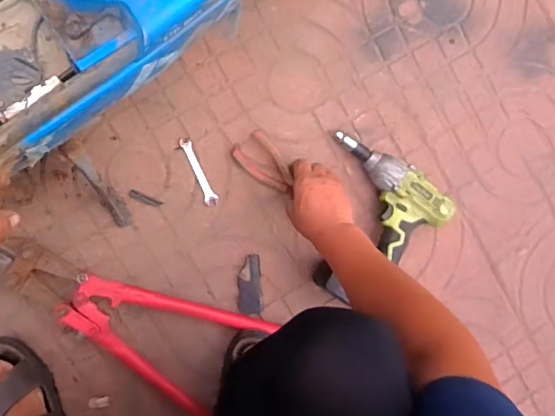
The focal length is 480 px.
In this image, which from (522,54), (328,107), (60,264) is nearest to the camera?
(60,264)

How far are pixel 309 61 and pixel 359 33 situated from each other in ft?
0.323

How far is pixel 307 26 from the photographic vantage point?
0.812 meters

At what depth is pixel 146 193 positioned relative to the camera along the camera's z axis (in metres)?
0.755

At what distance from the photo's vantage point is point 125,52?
1.630ft

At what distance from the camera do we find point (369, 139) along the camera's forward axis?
85.7cm

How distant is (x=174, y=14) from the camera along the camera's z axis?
0.499 metres

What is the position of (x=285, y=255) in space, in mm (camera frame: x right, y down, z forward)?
(11, 80, 821)

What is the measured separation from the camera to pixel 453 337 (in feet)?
1.594

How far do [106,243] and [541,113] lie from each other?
798mm

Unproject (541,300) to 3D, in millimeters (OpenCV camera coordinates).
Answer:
(488, 173, 977)

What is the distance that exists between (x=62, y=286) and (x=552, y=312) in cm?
89.5

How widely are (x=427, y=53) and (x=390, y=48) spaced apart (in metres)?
0.066

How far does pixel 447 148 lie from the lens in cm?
89.5

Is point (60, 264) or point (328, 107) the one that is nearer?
point (60, 264)

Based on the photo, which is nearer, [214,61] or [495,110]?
[214,61]

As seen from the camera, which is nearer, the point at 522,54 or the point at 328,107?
the point at 328,107

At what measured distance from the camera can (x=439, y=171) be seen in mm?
897

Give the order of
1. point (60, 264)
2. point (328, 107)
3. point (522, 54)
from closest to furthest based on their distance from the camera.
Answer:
1. point (60, 264)
2. point (328, 107)
3. point (522, 54)

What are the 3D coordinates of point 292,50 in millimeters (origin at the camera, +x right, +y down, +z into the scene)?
(22, -258, 806)

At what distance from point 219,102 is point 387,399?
20.41 inches

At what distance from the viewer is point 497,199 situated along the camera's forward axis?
36.31 inches

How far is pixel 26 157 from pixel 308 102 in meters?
0.465
